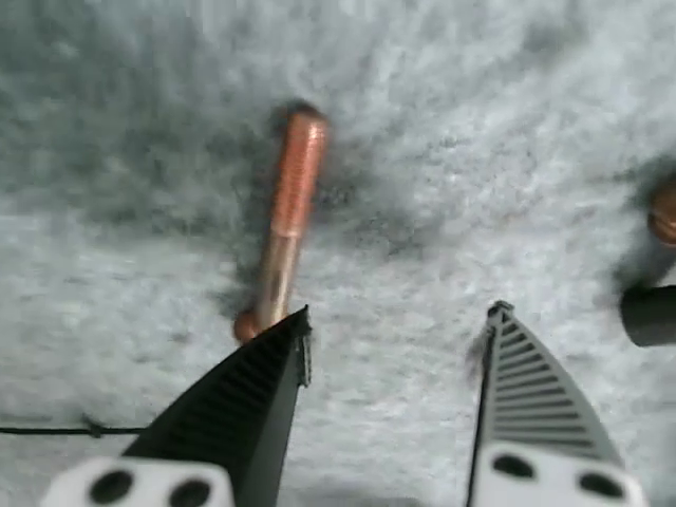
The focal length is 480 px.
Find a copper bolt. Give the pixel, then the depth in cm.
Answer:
(288, 206), 12.2 cm

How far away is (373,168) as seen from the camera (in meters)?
0.121

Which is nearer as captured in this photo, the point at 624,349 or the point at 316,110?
the point at 316,110

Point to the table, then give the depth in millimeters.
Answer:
(444, 127), 115 millimeters

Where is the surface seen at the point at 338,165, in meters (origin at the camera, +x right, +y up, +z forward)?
(0.000, 0.023, 0.121)

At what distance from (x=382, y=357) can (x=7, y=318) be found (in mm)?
124

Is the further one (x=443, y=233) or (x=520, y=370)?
(x=443, y=233)

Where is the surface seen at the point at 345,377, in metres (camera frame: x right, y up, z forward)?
(0.003, -0.045, 0.175)

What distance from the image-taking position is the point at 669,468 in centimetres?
22.4

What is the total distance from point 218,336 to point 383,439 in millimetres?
89

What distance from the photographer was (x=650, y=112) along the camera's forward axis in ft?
0.373

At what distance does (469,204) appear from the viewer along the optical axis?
0.129m

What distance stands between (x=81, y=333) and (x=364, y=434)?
0.115m

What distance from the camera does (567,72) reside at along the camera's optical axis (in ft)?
0.352

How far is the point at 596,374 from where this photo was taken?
0.177 m

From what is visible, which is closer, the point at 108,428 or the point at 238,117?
the point at 238,117

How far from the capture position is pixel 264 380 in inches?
4.07

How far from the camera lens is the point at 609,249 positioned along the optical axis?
14.0 cm
